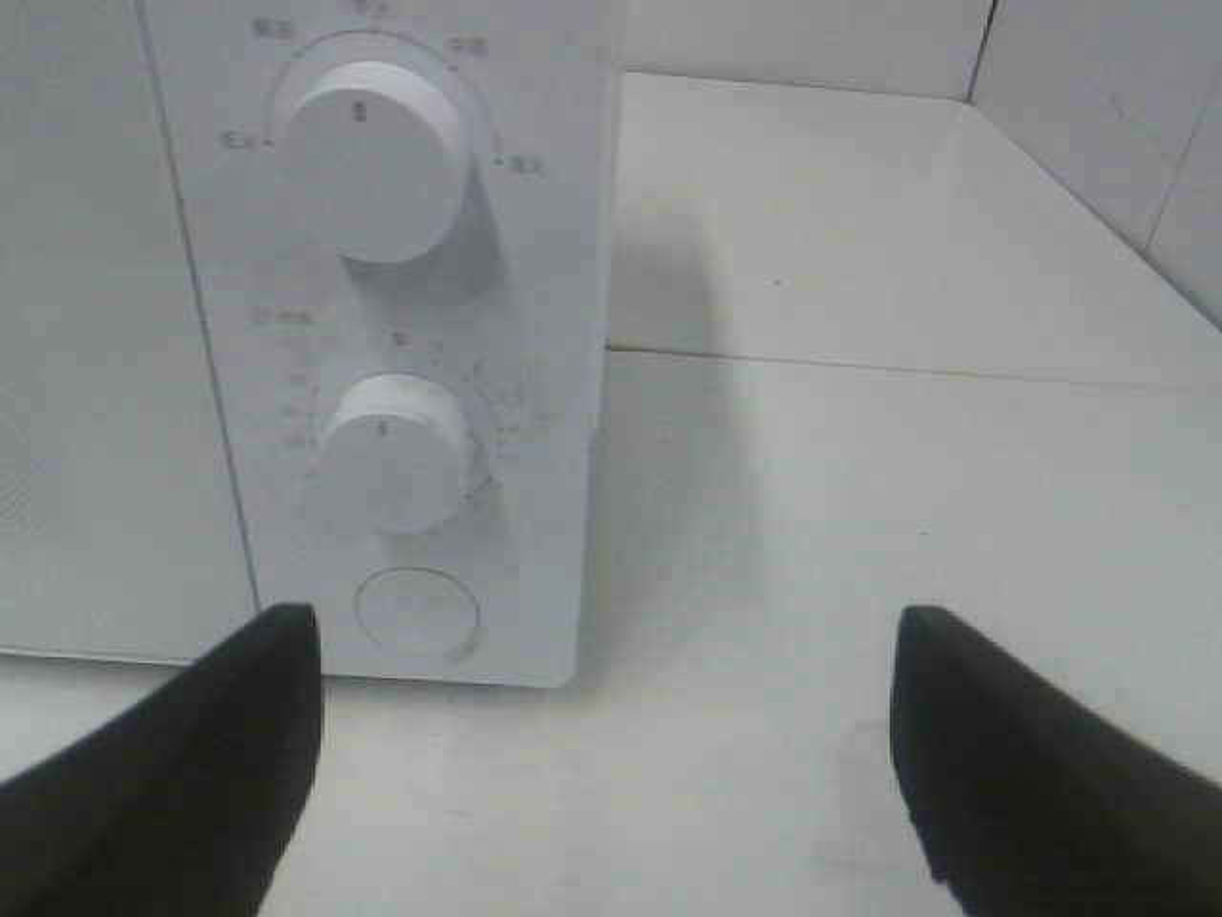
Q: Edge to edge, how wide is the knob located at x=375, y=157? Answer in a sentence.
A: To fit around the knob located at x=375, y=157, the fingers should spread 3.9 cm.
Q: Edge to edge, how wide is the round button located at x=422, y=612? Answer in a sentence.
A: To fit around the round button located at x=422, y=612, the fingers should spread 3.5 cm.
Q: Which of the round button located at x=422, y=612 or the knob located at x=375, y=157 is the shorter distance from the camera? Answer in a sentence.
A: Looking at the round button located at x=422, y=612 and the knob located at x=375, y=157, the camera sits closer to the knob.
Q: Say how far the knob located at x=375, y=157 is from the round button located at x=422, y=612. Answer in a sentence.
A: The round button located at x=422, y=612 lies at a distance from the knob located at x=375, y=157 of about 14.2 cm.
